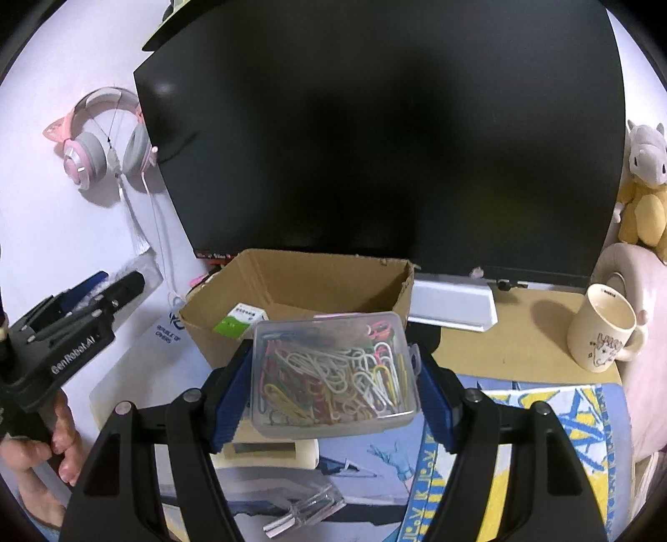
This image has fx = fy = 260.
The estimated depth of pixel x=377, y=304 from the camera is 326 mm.
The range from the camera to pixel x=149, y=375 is 308 mm.
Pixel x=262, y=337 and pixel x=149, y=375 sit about 347 mm from each other.
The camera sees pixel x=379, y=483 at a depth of 175 mm.
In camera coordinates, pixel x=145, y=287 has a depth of 168 mm.
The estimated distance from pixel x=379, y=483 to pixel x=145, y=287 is 263 mm.
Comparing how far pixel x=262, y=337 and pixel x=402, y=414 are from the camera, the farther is pixel x=262, y=337.
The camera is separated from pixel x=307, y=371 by 98 mm.
